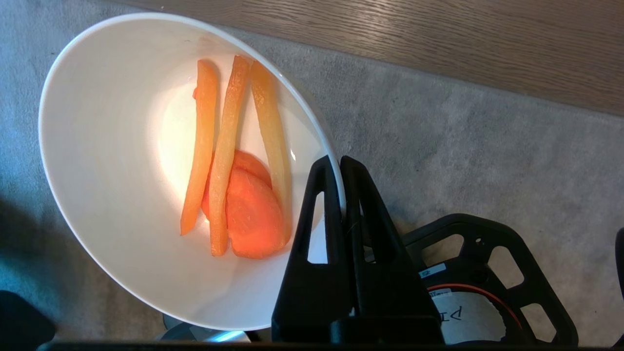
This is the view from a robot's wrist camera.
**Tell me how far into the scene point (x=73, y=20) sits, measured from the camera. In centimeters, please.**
I'd estimate 75.8 centimetres.

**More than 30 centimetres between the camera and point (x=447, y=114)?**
Yes.

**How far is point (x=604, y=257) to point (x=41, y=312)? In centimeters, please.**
164.1 centimetres or so.

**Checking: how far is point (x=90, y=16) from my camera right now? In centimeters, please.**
It's roughly 74.5 centimetres from the lens.

